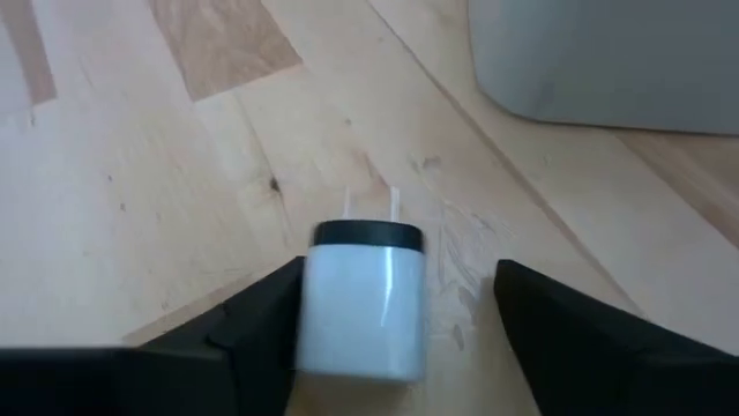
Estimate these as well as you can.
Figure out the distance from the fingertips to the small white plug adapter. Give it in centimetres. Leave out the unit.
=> 3.3
